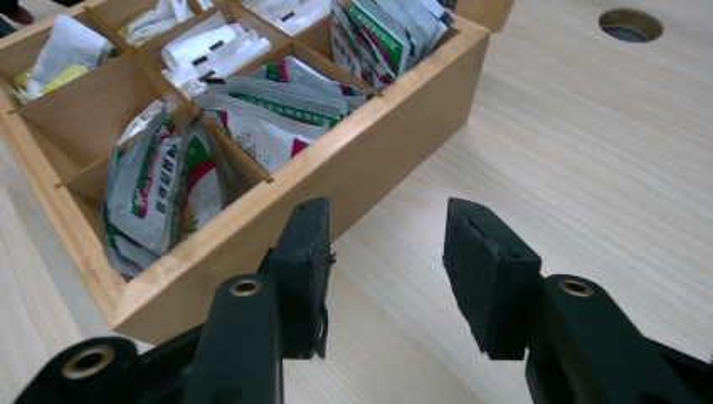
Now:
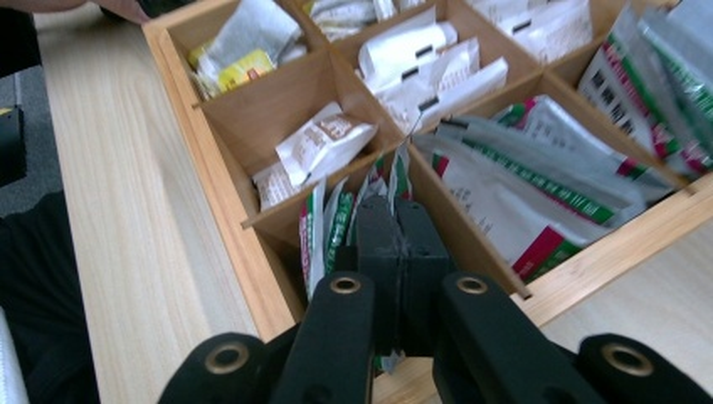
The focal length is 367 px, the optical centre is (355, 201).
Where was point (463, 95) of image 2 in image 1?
[235, 66]
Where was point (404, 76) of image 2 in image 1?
[195, 62]
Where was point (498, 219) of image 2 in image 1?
[271, 147]
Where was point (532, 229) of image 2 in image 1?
[287, 145]
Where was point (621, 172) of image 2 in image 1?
[342, 94]
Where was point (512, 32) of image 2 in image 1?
[281, 21]
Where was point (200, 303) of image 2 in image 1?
[59, 293]
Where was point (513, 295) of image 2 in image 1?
[261, 183]
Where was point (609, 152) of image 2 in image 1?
[330, 81]
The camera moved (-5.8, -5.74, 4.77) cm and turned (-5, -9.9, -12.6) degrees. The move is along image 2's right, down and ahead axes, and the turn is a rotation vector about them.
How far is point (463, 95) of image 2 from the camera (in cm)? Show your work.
Same point in image 1: (235, 66)
Lens distortion: small
With the camera's turn undone = (235, 66) rotated by (5, 9.9, 12.6) degrees = (334, 17)
Shift in x = 334 - 463 = -129 px
Pixels from centre = 334 - 355 = -21 px
Depth = (focal length × move right - pixels from centre × move ahead) / shift = (367 × (-5.8) - (-21) × 4.77) / (-129) = (-2128.6 - (-100.17)) / (-129) = -2028.43 / (-129) = 15.7 cm
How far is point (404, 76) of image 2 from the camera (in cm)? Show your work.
Same point in image 1: (195, 62)
Lens distortion: small
With the camera's turn undone = (195, 62) rotated by (5, 9.9, 12.6) degrees = (297, 8)
Shift in x = 297 - 404 = -107 px
Pixels from centre = 297 - 355 = -58 px
Depth = (focal length × move right - pixels from centre × move ahead) / shift = (367 × (-5.8) - (-58) × 4.77) / (-107) = (-2128.6 - (-276.66)) / (-107) = -1851.94 / (-107) = 17.3 cm
